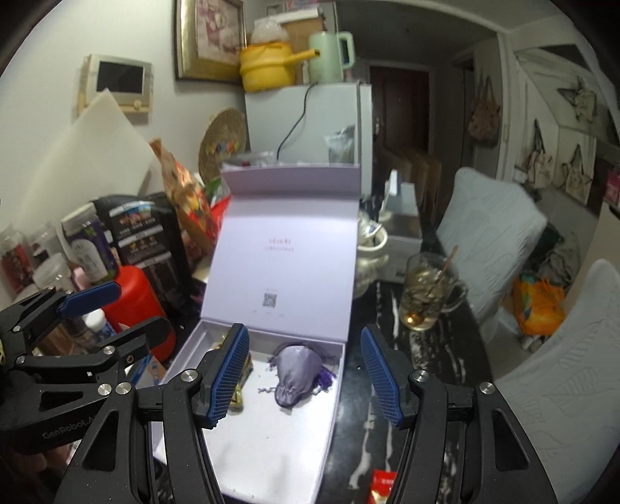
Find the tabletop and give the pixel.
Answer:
(434, 372)

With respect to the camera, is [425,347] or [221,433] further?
[425,347]

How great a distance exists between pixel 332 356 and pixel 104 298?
0.280 meters

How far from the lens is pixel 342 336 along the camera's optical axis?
29.5cm

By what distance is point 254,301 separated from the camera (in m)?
0.331

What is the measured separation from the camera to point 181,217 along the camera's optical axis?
0.352 metres

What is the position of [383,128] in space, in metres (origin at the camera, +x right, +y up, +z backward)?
(1.190, 2.069, -3.073)

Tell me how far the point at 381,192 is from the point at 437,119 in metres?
2.906

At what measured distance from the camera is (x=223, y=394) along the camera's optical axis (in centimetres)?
7.6

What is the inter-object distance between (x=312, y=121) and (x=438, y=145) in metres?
2.989

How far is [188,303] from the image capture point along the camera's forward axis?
421 mm

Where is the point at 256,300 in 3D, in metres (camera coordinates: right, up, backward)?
(-0.068, -0.051, -0.330)

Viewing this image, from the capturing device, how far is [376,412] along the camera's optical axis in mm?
260

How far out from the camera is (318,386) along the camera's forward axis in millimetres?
295

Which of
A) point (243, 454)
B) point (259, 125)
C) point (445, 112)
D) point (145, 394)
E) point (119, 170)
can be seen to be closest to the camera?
point (145, 394)

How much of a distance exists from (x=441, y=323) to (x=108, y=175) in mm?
728

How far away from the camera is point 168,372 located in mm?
259

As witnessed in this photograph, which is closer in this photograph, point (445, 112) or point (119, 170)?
point (119, 170)

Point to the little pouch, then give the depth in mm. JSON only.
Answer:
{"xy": [296, 368], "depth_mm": 267}
